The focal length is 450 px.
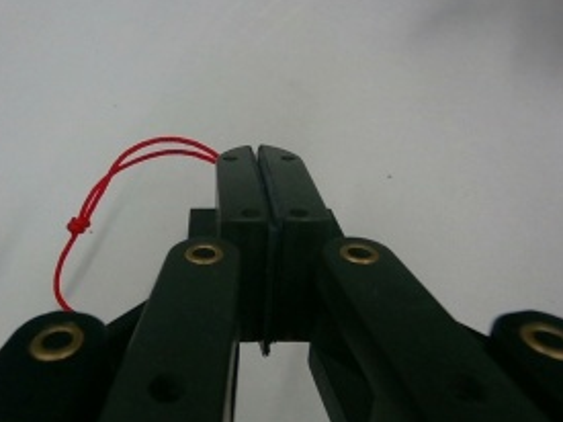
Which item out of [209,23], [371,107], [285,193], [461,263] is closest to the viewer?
[285,193]

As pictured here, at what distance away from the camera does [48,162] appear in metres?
0.17

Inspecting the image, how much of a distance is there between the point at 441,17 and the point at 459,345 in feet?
0.62

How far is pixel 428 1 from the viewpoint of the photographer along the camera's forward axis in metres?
0.22

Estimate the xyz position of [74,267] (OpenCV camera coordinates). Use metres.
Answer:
(-0.072, 0.020, 0.147)

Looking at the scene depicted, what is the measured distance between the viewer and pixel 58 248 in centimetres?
15.1

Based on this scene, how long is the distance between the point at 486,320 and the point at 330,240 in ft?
0.27

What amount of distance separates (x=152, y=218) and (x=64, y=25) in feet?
0.42

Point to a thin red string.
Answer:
(97, 195)

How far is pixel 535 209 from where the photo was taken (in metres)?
0.16

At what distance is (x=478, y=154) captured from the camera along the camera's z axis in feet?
0.57

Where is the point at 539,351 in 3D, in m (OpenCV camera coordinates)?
(0.033, 0.018, 0.063)

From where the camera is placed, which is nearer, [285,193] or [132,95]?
[285,193]

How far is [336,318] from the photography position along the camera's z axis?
0.240ft

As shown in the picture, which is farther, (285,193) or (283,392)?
(283,392)

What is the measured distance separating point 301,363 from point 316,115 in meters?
0.10

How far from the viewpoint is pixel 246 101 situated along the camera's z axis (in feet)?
0.61

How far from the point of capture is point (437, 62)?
0.645 feet
